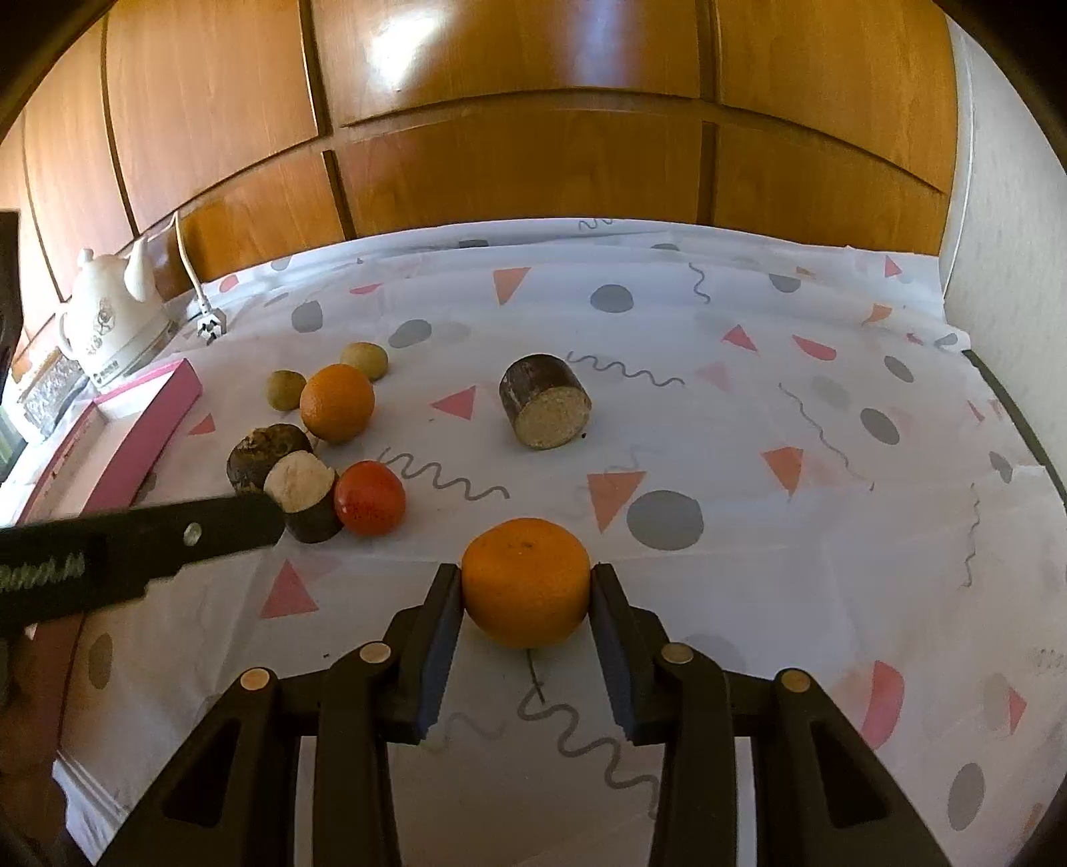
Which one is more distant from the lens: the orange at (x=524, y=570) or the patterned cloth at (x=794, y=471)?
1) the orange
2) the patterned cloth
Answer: 2
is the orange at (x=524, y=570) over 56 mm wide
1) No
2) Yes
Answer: 1
